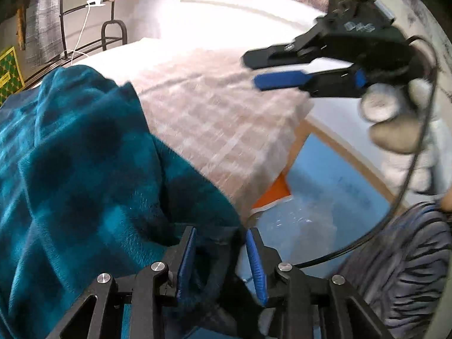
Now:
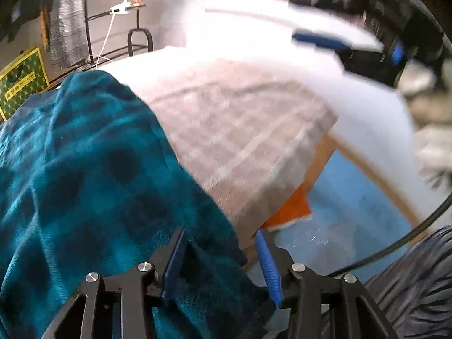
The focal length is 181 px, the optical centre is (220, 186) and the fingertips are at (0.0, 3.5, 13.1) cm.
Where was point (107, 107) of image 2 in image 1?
[95, 101]
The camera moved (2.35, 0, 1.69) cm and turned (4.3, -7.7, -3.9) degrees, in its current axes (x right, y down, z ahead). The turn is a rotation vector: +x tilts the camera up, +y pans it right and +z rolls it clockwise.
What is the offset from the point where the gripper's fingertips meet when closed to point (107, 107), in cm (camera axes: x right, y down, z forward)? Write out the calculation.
Same point in image 1: (95, 101)
Lens distortion: too large to triangulate
Depth by eye: about 19.9 cm
Right of the camera: about -16.0 cm
Down from the camera: about -11.2 cm
Offset = (right, down, depth) - fingertips = (-16.0, -11.2, 19.9) - (0.0, 3.5, 13.1) = (-16.0, -14.7, 6.8) cm
Between the fingers? no
